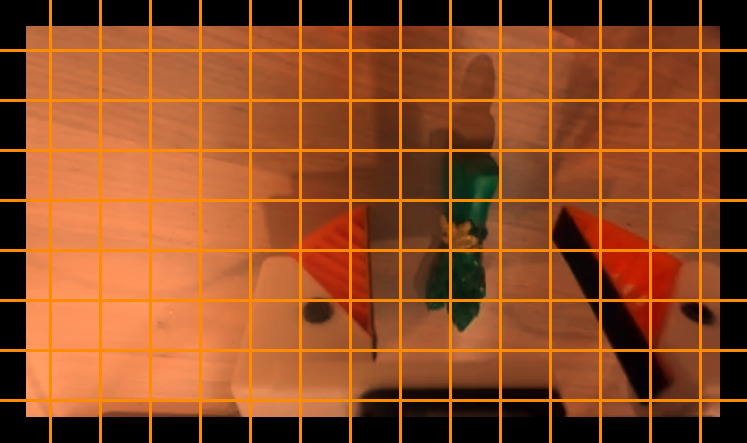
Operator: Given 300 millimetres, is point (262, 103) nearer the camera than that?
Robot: yes
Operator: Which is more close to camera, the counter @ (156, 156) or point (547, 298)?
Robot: the counter @ (156, 156)
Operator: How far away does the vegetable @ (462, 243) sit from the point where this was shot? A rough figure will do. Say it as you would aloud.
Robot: one hundred eighty-seven millimetres
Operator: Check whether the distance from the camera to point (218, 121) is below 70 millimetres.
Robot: no
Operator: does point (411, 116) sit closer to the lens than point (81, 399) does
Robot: yes
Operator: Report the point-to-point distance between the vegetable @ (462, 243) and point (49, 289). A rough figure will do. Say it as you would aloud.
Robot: two hundred four millimetres
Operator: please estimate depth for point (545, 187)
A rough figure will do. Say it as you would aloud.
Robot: two hundred two millimetres
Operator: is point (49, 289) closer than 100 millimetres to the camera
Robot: no
